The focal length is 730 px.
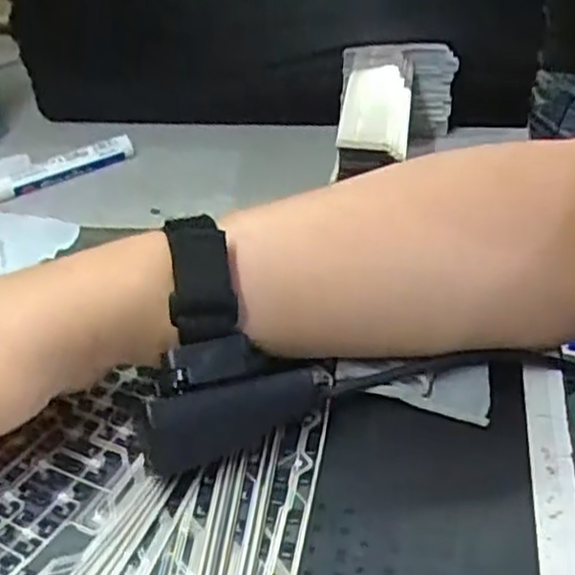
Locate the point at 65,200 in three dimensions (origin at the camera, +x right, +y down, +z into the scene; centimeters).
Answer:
(-15.0, -5.9, 50.4)

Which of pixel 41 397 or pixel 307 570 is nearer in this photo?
pixel 307 570

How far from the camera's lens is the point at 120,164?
536mm

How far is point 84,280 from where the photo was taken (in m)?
0.288

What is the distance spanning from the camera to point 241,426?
299mm

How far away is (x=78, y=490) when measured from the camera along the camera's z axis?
29.6cm

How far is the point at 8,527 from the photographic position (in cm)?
28.0

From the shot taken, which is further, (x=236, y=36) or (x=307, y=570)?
(x=236, y=36)

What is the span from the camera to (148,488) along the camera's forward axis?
29.4cm

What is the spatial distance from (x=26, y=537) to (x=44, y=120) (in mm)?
400

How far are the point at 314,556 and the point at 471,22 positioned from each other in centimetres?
45.2

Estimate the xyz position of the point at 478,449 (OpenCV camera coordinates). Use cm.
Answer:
(8.0, 6.8, 30.3)

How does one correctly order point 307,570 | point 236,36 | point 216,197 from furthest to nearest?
1. point 236,36
2. point 216,197
3. point 307,570

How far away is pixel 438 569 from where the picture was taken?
0.261 m

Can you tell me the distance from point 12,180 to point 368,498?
0.355 m

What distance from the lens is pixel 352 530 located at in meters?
0.277

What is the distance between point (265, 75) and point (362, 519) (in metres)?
0.384

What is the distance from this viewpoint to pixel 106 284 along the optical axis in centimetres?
28.9

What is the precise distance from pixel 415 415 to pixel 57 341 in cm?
15.2

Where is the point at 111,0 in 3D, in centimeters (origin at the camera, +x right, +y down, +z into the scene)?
(-13.1, -21.3, 55.1)

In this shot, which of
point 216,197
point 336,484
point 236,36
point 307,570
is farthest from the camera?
point 236,36

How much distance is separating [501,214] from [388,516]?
0.437 feet

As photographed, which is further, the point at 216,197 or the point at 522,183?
the point at 216,197
